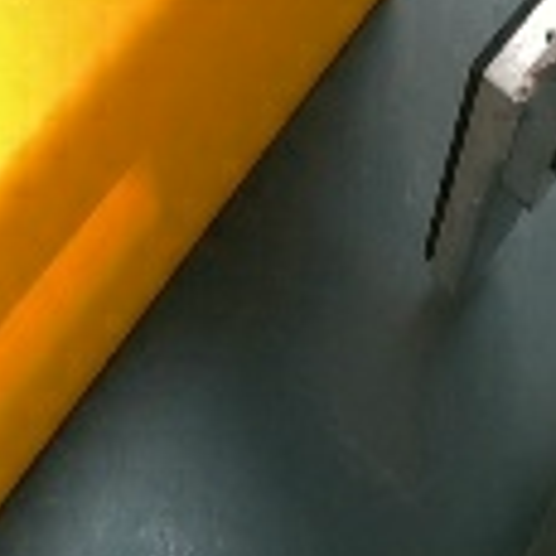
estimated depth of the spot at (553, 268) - 6in.
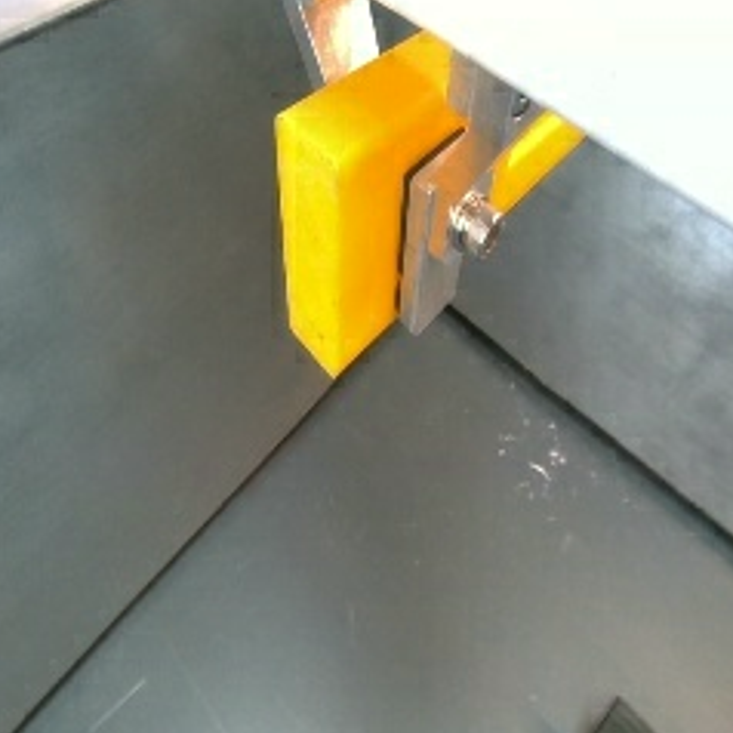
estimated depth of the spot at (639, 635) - 11in.
